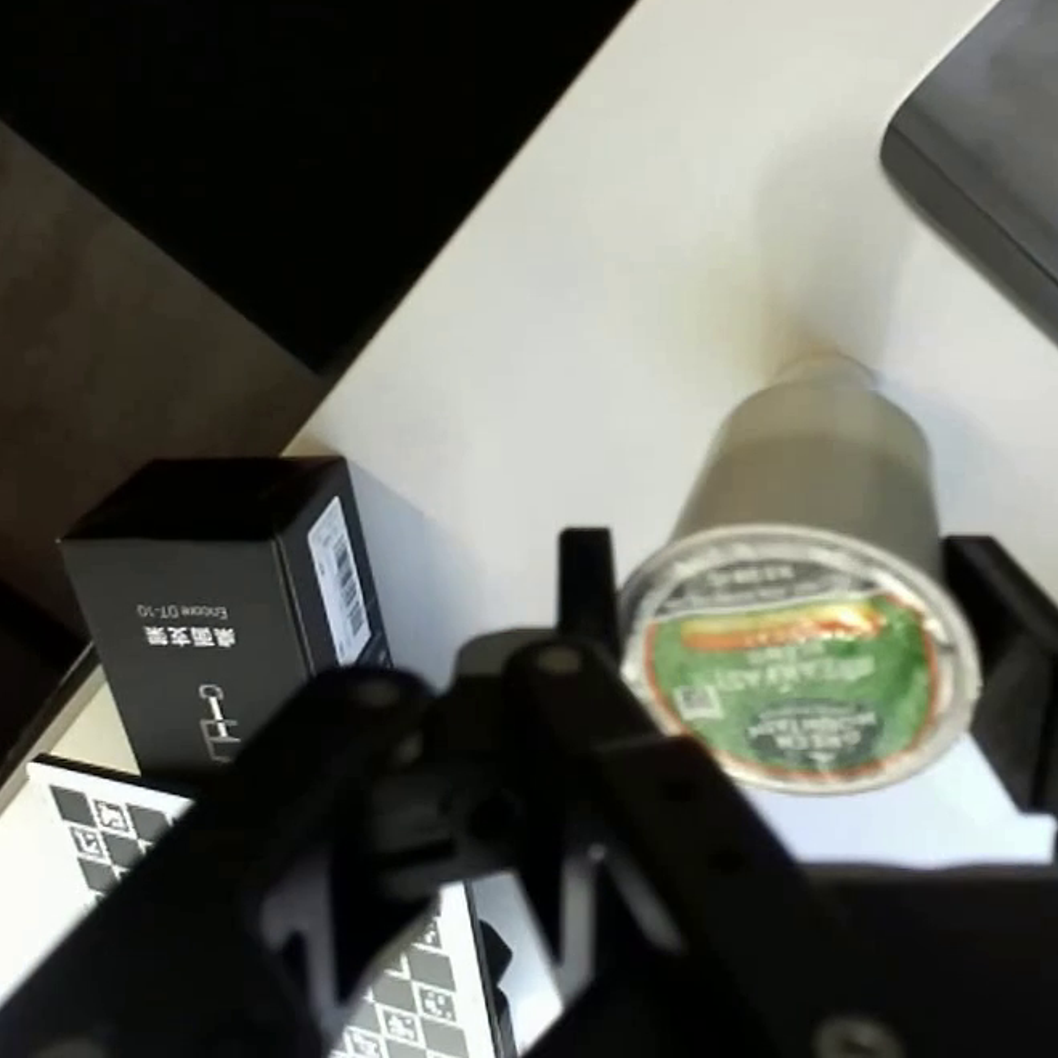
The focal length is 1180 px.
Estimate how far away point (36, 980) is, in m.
0.082
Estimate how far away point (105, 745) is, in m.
0.541
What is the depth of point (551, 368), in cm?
42.4
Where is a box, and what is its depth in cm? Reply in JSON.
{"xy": [214, 591], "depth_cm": 41.8}
